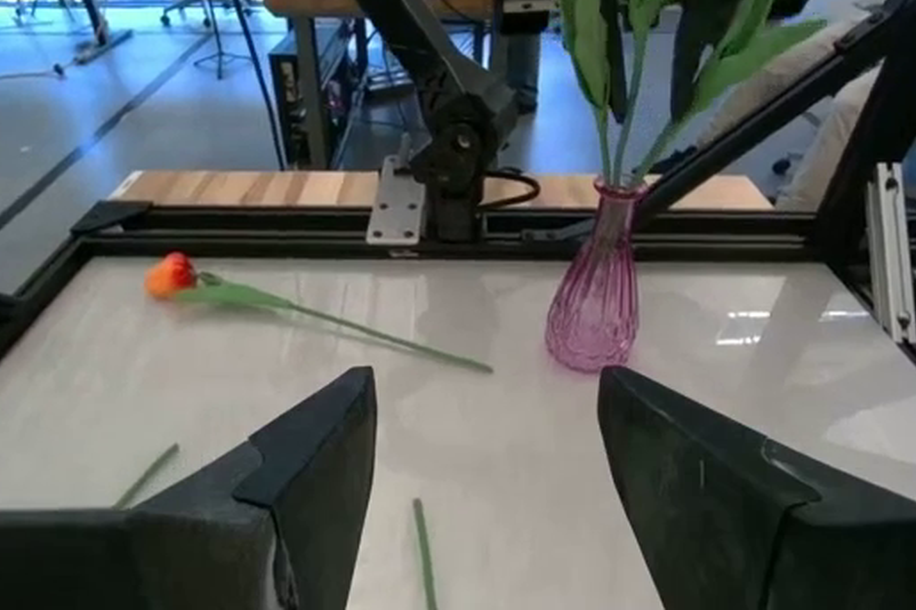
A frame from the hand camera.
Q: How far is the green stem at x=425, y=351 from me, looking through this camera? (in inches) Use a full sentence.
A: The distance from the camera to the green stem at x=425, y=351 is 18.1 inches.
Q: What's the horizontal offset of the broad green leaf at x=726, y=70 from the tool tip in this view? (in inches) Use a full sentence.
A: In the left-right direction, the broad green leaf at x=726, y=70 is displaced from the claw by 5.5 inches right.
Q: Forward distance along the approach axis, fingertips to the broad green leaf at x=726, y=70? (in inches) Use a full sentence.
A: In the gripper's forward direction, the gap from the tips to the broad green leaf at x=726, y=70 measures 8.8 inches.
Q: Is the green stem at x=425, y=351 leftwards compared to the claw? Write 1 for yes and 0 for no.
A: 1
Q: To center the gripper's aim on the broad green leaf at x=726, y=70, which vertical direction in the camera picture? Use a full sentence.
A: As shown by the wrist cam, the gripper reaches the broad green leaf at x=726, y=70 in aim by moving up.
